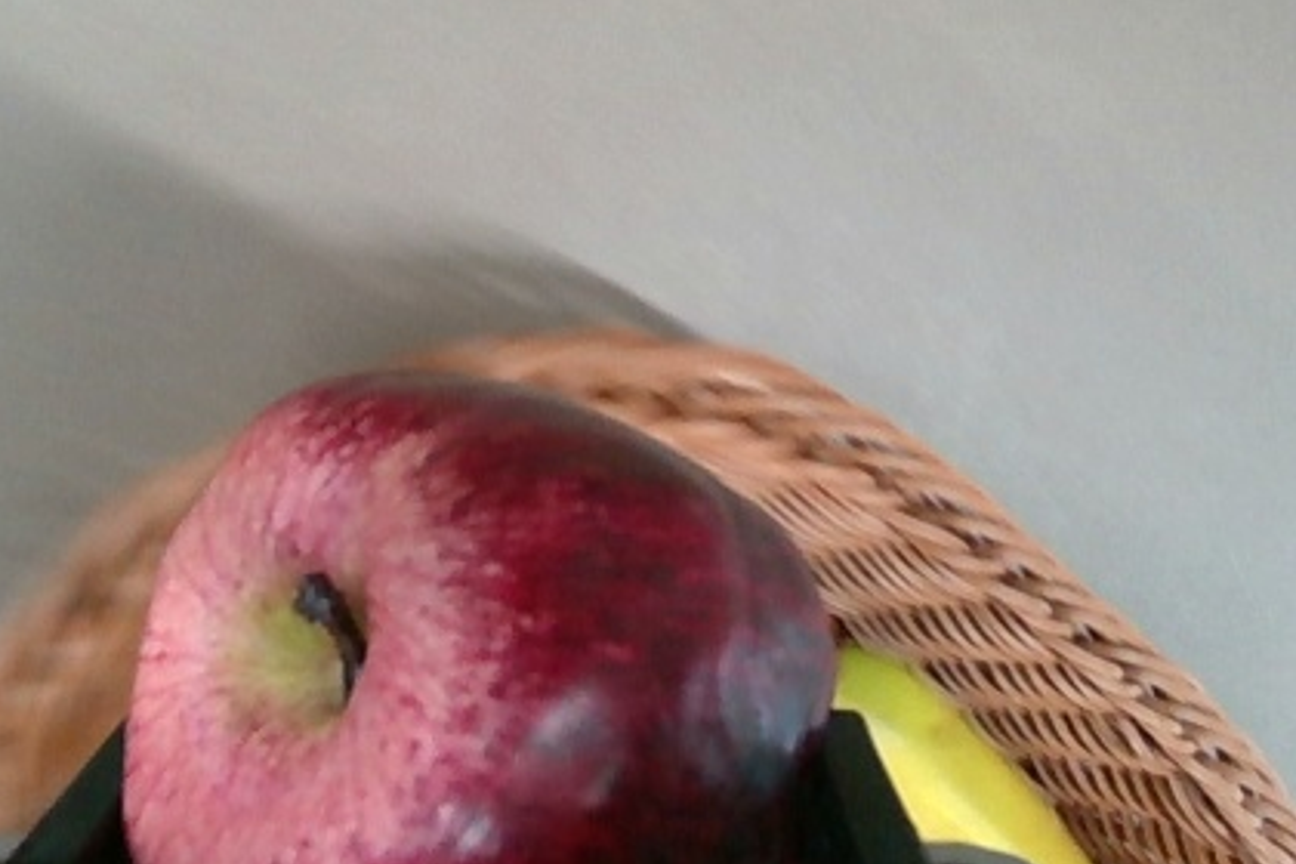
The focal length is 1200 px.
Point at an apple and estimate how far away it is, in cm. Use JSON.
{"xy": [489, 674], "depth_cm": 10.6}
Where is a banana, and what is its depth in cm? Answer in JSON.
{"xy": [964, 791], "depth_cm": 26.9}
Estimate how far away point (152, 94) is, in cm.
24.8
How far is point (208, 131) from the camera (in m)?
0.251
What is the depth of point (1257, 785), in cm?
26.4
